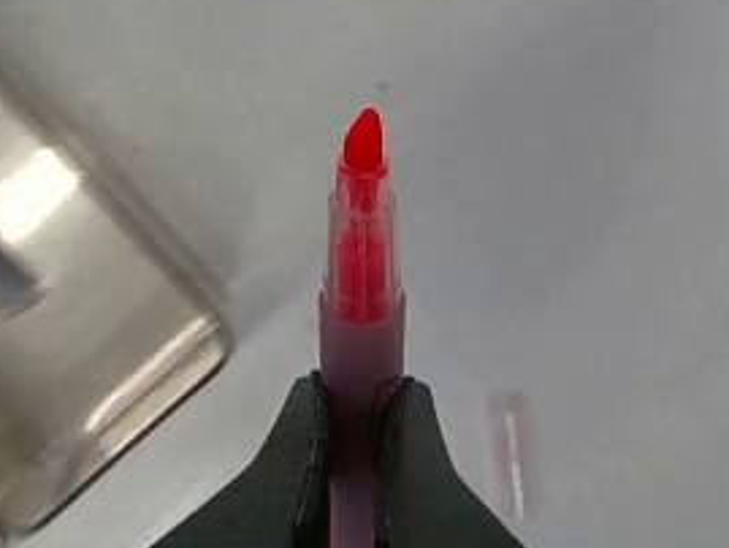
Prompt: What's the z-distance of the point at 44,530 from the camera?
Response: About 34cm.

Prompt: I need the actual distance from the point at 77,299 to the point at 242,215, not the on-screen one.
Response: About 6cm.

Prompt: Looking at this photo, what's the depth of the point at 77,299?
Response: About 33cm.

